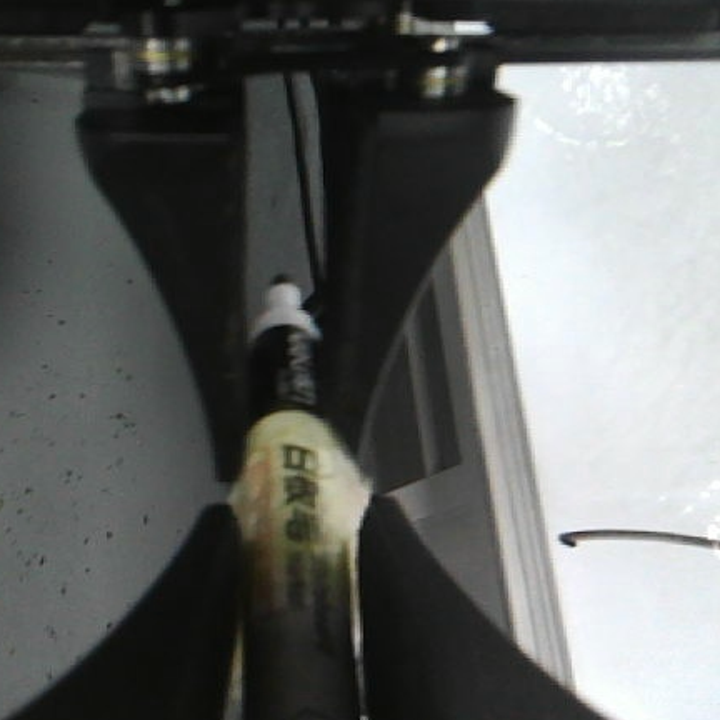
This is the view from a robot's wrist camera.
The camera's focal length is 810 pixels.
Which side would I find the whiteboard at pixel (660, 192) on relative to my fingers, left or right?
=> right
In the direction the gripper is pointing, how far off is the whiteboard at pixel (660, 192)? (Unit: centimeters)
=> 20.9 centimeters
